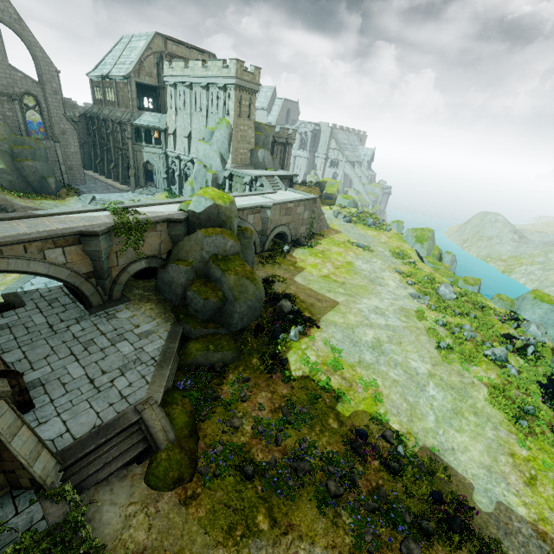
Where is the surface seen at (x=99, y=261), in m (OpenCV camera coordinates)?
(-10.00, -0.86, 15.65)

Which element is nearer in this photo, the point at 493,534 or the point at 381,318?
the point at 493,534

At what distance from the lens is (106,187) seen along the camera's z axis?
42.5 m

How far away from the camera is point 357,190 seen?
69.4m

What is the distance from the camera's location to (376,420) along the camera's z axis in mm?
13578

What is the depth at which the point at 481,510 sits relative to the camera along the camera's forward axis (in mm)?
10867

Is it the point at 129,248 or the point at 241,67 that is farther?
the point at 241,67

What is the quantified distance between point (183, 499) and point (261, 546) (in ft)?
10.2

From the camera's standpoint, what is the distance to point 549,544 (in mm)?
10172

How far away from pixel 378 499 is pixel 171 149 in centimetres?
4389

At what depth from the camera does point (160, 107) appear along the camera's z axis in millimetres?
41750

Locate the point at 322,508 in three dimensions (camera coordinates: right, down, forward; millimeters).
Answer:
(1671, 8516, 10188)

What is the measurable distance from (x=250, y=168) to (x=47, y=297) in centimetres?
2678

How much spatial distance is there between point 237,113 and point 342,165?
44.2 m

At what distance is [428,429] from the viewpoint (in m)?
13.8

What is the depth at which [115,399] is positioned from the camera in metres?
11.8

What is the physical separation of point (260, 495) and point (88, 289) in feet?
45.4

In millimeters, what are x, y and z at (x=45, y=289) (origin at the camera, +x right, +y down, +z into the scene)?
(-14929, 809, 17859)

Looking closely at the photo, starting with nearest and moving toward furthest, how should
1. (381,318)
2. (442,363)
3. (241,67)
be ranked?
(442,363), (381,318), (241,67)

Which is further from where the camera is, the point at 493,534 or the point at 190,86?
the point at 190,86

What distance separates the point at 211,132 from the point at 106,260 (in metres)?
23.8

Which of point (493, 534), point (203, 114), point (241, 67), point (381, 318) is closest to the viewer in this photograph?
point (493, 534)

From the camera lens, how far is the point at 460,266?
5969cm
